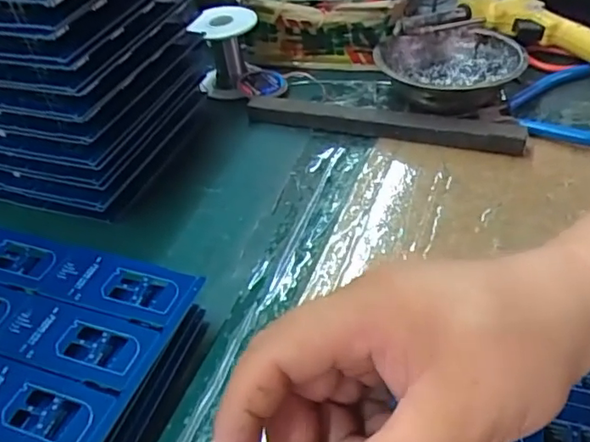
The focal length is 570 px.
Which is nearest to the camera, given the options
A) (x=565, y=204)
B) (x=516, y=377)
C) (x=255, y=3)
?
(x=516, y=377)

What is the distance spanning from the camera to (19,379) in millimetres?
307

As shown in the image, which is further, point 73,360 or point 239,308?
point 239,308

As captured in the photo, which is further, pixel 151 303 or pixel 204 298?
pixel 204 298

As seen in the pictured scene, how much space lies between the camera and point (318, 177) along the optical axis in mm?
447

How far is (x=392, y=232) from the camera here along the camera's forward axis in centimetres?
38.9

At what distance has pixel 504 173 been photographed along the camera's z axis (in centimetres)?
43.1

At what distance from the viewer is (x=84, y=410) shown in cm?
29.0

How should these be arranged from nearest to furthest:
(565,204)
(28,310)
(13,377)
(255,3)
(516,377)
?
(516,377) → (13,377) → (28,310) → (565,204) → (255,3)

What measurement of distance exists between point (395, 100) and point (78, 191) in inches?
11.00

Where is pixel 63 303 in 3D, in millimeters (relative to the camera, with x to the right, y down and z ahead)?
(-135, 48, 343)

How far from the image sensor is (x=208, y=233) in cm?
42.2

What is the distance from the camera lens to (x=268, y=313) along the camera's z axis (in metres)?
0.360

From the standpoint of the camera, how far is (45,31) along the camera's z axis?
33.6cm

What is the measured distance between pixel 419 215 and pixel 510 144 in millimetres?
104

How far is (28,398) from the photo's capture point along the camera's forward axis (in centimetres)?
29.8

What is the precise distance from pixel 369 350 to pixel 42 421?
7.37 inches

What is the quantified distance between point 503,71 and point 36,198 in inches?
15.83

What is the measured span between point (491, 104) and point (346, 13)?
6.30 inches

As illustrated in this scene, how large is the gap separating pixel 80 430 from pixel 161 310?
7.4 centimetres

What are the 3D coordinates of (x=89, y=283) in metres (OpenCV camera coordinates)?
(-0.123, 0.038, 0.351)

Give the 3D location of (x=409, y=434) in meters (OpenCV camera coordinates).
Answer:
(0.036, 0.067, 0.179)

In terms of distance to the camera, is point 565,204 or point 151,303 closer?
point 151,303
